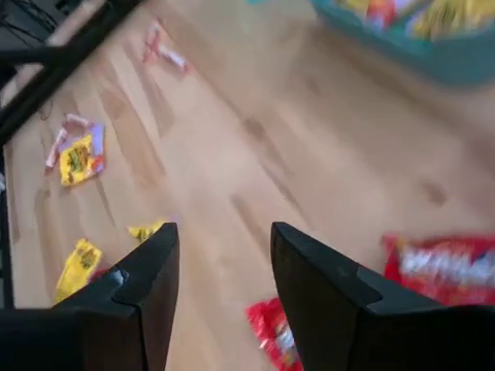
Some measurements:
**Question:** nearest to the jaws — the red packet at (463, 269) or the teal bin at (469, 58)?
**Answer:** the red packet

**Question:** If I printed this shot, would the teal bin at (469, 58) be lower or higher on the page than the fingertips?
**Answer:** higher

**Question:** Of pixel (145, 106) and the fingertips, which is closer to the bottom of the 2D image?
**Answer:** the fingertips

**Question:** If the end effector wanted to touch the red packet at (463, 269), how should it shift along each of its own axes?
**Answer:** 14.5 cm right / 6.1 cm down / 7.1 cm forward

